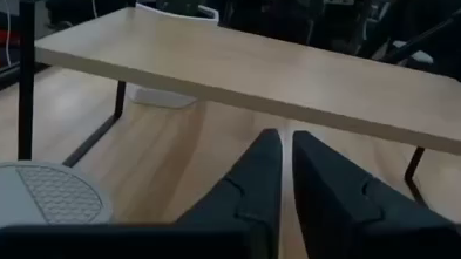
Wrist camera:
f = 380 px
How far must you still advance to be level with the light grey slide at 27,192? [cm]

12.4cm

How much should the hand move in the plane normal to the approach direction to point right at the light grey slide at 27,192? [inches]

6.6in to the left, 4.1in down

